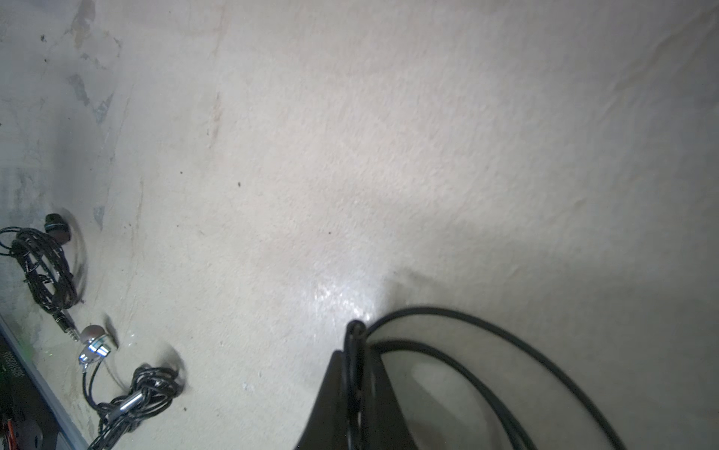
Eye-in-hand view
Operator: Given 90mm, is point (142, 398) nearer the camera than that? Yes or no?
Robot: No.
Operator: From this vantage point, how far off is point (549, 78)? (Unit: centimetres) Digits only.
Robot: 7.4
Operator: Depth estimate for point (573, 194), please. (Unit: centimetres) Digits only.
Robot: 7.2
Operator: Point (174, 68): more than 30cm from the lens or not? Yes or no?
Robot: No.
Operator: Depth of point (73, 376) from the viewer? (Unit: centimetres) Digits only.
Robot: 21.5
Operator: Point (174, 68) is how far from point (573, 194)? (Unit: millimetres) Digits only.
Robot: 199
